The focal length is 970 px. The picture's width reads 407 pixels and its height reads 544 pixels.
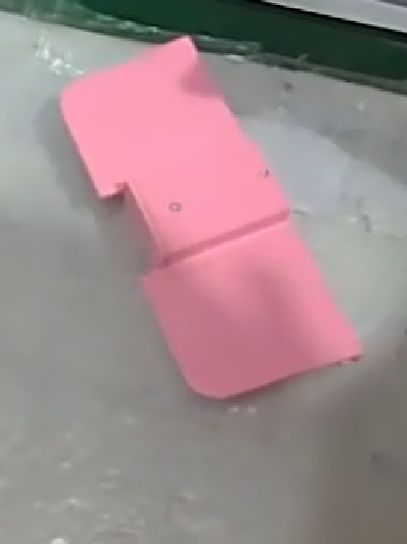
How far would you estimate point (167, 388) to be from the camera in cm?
40.9

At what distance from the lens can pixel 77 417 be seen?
0.403m

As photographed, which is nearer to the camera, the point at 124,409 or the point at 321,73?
the point at 124,409

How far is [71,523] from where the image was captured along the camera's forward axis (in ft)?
1.267

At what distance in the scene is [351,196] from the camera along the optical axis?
45.3cm

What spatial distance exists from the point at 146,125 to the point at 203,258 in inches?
2.76

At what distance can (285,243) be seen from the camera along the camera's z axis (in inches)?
16.25

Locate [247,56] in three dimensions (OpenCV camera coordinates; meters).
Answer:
(0.022, -0.109, 0.484)

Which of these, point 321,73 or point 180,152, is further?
point 321,73

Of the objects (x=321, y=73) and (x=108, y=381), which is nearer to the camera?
(x=108, y=381)

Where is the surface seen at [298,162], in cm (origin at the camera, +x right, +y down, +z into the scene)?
(4.5, -5.2, 45.7)

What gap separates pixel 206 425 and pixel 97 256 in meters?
0.088

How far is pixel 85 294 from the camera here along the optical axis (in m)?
0.424

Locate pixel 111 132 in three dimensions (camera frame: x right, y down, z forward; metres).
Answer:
(-0.041, -0.062, 0.425)

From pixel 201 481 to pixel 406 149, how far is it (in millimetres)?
185

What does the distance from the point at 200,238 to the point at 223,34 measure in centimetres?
13.8

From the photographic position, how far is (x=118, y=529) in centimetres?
38.7

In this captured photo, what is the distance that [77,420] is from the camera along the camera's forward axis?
40.2cm

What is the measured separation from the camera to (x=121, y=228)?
0.433 m

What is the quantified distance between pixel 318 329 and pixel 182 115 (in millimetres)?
116

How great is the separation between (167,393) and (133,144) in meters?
0.108
